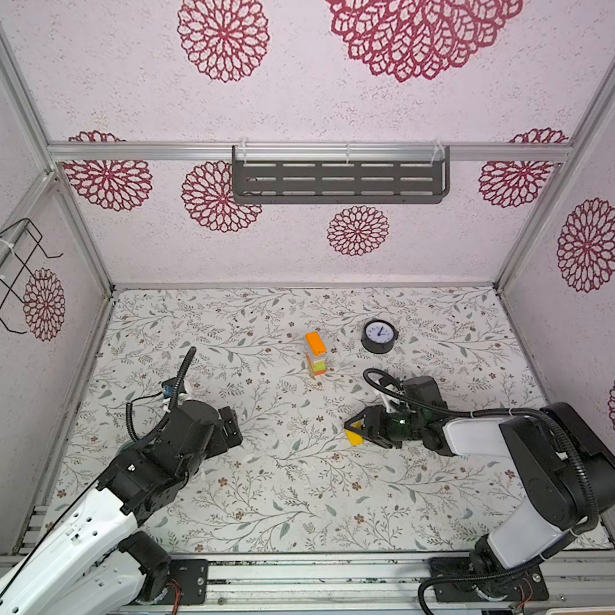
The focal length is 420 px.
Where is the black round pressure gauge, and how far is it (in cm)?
(379, 336), 109.3 cm
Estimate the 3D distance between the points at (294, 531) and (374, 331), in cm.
52.9
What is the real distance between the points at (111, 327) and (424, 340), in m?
0.855
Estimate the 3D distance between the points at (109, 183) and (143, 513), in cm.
81.0
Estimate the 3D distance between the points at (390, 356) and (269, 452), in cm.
40.1
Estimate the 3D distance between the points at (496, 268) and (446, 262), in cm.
15.3
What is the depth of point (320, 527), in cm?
81.7
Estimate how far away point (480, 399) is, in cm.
100.4
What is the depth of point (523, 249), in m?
1.157
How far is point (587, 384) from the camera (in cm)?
95.2
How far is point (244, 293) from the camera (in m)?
1.225
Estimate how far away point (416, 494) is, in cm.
85.8
